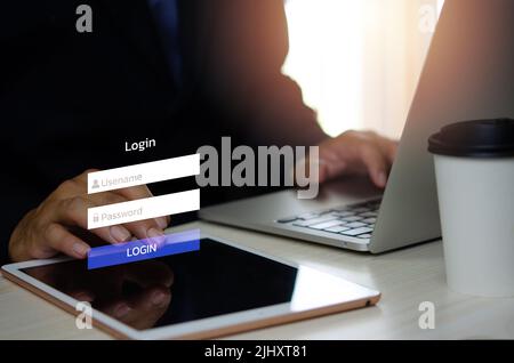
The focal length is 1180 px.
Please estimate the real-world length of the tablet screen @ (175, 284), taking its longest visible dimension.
0.25 m
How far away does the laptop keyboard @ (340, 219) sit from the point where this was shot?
1.31 m
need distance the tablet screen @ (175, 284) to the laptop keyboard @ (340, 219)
0.27 m
